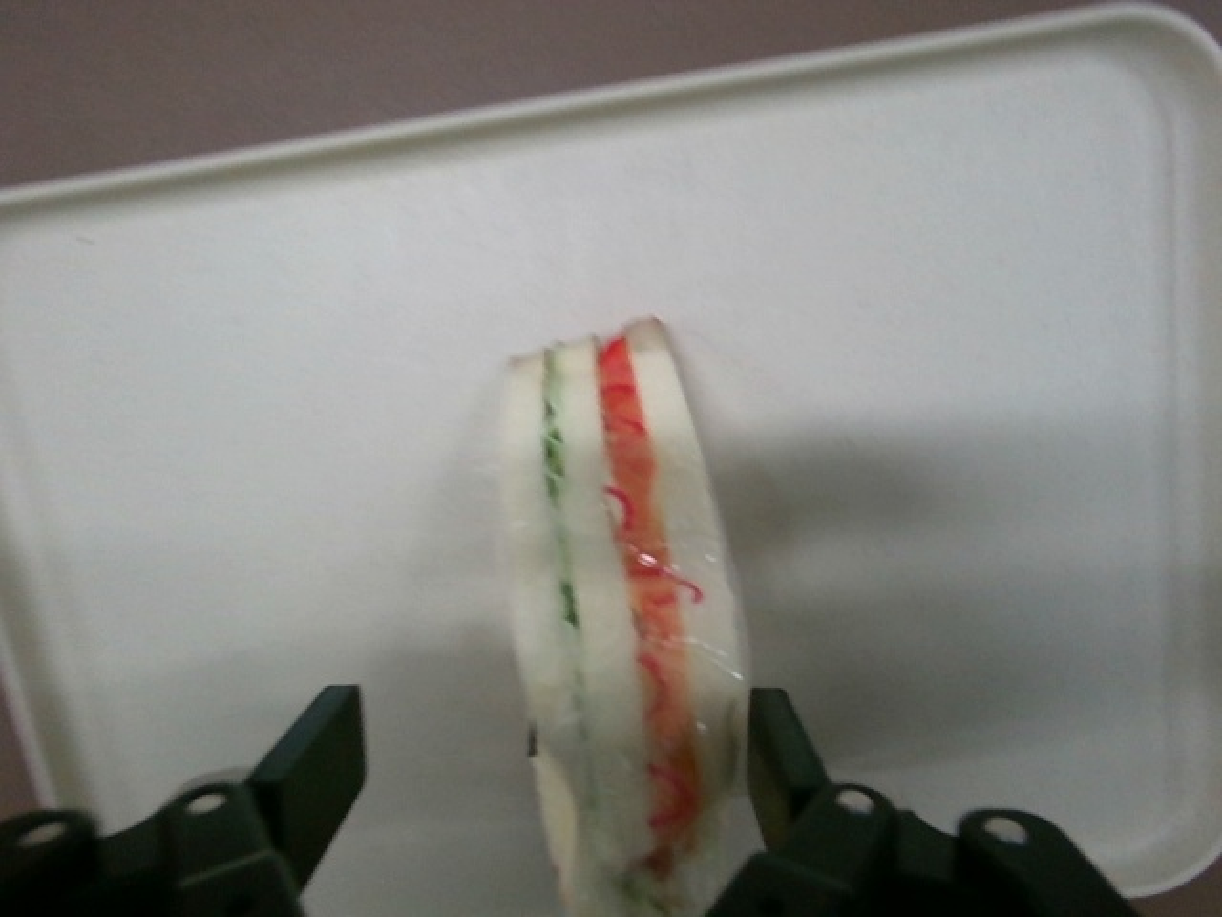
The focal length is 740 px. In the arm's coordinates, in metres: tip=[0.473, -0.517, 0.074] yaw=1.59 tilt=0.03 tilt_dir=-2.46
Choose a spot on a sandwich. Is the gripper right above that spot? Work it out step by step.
Sandwich: at (621, 629)
Spot straight below the gripper: (561, 705)
Error right in the image ≈ 0.014 m
Error up in the image ≈ 0.021 m
Image right, in the arm's axes = (cos(yaw), sin(yaw)) = (cos(1.59), sin(1.59)) = (-0.019, 1.000)
Image up, in the arm's axes = (-sin(yaw), cos(yaw)) = (-1.000, -0.019)
Move = error right × image right + error up × image up = 0.014 × (-0.019, 1.000) + 0.021 × (-1.000, -0.019) = (-0.021, 0.014) m
Goal = tip + move = (0.473, -0.517) + (-0.021, 0.014) = (0.452, -0.503) m
Length of the move = √((-0.021)² + 0.014²) = 0.025 m
Lined up (within 0.02 m)? 0.025 ≥ 0.02, so no
